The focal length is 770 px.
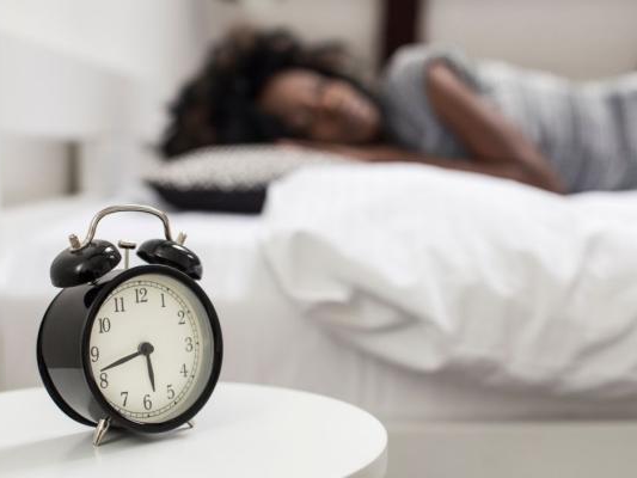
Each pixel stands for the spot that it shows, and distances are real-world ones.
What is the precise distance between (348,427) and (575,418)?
0.43 meters

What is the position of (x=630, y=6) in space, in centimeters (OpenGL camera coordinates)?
(98, 73, -241)

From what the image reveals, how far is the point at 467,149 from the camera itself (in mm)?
1624

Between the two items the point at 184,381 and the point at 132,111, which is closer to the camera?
the point at 184,381

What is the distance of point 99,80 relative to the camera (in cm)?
154

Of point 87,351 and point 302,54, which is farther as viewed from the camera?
point 302,54

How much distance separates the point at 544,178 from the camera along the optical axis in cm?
151

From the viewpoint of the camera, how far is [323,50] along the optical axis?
82.9 inches

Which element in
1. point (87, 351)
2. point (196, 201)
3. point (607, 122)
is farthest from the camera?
point (607, 122)

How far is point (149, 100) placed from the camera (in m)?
1.98

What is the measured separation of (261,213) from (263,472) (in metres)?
0.74

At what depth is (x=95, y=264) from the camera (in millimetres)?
562

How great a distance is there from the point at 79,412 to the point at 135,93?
53.4 inches

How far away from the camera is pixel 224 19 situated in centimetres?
260

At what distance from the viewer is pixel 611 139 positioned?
69.3 inches

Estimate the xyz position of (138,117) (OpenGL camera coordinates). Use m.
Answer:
(-0.44, 0.29, -1.88)

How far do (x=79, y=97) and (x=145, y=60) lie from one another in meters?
0.64

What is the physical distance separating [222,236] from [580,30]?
6.02 feet

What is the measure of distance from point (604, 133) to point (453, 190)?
0.98 metres

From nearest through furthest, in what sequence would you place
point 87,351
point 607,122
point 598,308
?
point 87,351
point 598,308
point 607,122

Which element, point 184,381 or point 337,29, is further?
point 337,29

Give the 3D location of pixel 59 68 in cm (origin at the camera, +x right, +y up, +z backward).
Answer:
(-43, 28, -129)

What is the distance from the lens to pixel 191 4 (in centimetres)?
243
